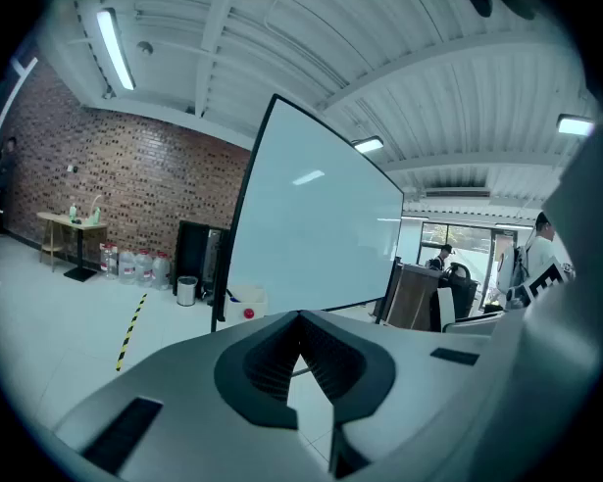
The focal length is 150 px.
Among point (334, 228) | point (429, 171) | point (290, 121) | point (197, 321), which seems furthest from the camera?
point (429, 171)

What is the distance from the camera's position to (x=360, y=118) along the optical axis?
5.319 feet

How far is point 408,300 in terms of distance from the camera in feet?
5.860

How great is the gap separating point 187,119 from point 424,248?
7.513m

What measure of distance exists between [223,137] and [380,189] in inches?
101.59

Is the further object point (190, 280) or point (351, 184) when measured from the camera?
point (190, 280)

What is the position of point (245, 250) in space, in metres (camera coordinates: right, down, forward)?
(-0.205, 0.035, 0.527)

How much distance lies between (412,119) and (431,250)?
16.248 feet

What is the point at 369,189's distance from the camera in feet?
2.806

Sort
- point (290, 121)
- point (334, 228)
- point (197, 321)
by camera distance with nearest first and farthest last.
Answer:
point (290, 121), point (334, 228), point (197, 321)

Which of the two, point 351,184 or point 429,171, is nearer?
point 351,184

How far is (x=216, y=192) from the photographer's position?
2144mm

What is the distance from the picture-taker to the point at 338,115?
5.479ft

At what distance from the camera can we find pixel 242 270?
0.531 metres

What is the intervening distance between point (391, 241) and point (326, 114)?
170.9 cm

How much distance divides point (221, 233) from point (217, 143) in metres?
1.523

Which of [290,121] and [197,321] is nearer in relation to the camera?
[290,121]

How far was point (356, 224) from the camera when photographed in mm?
824

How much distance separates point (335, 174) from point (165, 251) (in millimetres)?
2571

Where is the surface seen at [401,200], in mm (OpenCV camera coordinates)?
(869, -345, 1123)

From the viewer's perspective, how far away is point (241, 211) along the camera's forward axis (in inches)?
19.51

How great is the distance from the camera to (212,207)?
2150 millimetres

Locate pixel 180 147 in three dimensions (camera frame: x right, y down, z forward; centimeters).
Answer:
(-188.9, -144.0, 167.8)
